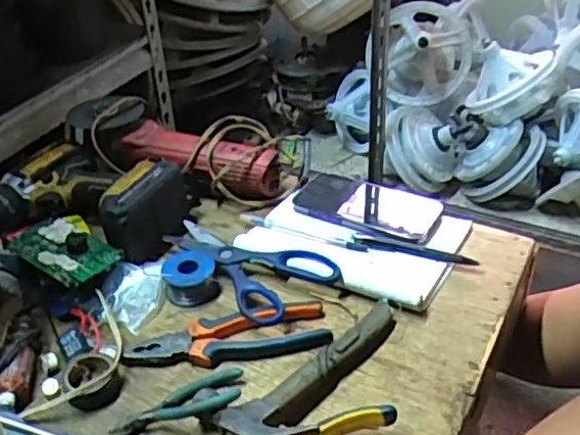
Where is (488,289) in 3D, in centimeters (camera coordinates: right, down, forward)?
(19.9, 7.2, 64.5)

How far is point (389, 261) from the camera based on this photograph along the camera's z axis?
2.290 feet

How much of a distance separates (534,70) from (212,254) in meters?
0.599

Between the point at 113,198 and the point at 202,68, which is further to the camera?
the point at 202,68

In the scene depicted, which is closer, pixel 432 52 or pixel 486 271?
pixel 486 271

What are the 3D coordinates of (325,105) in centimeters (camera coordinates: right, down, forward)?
(6.5, -20.6, 118.2)

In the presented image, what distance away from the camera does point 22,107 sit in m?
0.808

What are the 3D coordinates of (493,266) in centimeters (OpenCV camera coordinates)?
(21.3, 5.1, 67.2)

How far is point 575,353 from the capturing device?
0.650 meters

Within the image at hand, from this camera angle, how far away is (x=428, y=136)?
3.325 feet

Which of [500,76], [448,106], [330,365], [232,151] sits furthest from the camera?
[448,106]

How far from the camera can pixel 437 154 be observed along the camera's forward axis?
101.2 centimetres

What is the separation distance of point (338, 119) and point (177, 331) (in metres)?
0.609

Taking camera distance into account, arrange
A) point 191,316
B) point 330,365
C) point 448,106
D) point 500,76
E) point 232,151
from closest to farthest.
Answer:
point 330,365, point 191,316, point 232,151, point 500,76, point 448,106

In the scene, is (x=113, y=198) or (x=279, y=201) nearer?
(x=113, y=198)

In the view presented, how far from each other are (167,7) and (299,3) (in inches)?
8.35

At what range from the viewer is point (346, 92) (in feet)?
3.707

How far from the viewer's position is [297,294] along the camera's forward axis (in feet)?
2.141

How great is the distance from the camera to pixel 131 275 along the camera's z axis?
0.645 meters

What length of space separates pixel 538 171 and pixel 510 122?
9.9cm

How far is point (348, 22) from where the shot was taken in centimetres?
106.5

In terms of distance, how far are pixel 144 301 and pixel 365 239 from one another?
24.3 centimetres

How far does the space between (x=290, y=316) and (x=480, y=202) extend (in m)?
0.505
